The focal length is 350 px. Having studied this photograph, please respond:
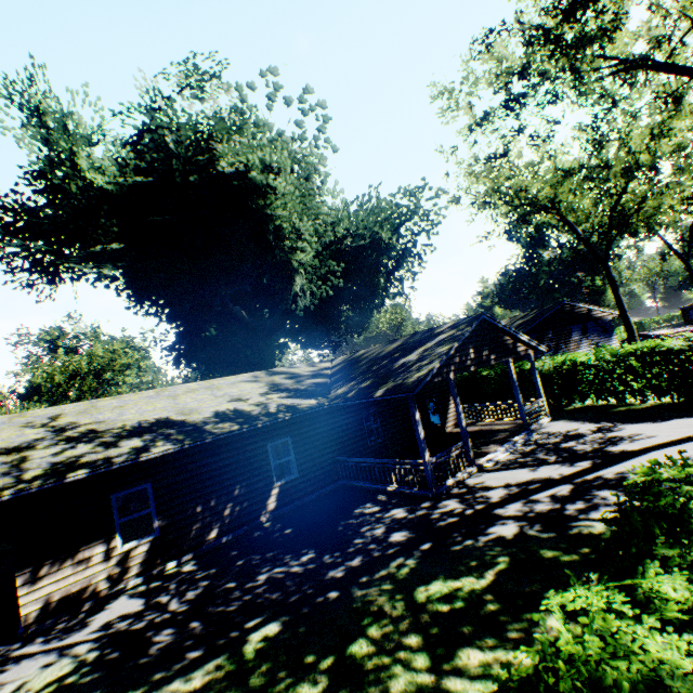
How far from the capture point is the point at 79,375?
147 feet

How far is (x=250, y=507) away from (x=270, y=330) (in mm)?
17056

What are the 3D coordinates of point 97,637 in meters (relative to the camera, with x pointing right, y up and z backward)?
(-5.61, -6.56, -7.82)

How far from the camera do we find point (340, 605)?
698 centimetres

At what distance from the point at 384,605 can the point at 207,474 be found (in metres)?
7.41

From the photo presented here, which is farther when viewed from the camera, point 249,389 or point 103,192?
point 103,192

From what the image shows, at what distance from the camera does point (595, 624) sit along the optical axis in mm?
2646

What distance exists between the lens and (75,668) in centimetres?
692

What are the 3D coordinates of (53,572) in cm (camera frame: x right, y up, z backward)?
(-752, -580, -890)

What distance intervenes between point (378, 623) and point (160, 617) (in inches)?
210

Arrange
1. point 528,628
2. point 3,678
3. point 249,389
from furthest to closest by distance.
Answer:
point 249,389 → point 3,678 → point 528,628

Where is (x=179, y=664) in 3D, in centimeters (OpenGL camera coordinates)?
(-308, -584, -637)

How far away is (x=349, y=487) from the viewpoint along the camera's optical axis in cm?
1436

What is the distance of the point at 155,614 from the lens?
8.20m

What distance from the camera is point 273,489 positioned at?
42.7ft

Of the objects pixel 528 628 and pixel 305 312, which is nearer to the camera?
pixel 528 628

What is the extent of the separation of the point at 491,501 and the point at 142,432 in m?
10.9

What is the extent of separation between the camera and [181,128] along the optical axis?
2127 cm

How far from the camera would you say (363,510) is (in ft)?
38.1

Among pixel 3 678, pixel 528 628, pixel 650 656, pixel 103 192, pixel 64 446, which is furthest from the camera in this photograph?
pixel 103 192

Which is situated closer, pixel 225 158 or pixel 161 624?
pixel 161 624

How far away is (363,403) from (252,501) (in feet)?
21.7

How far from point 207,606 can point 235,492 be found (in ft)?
14.0
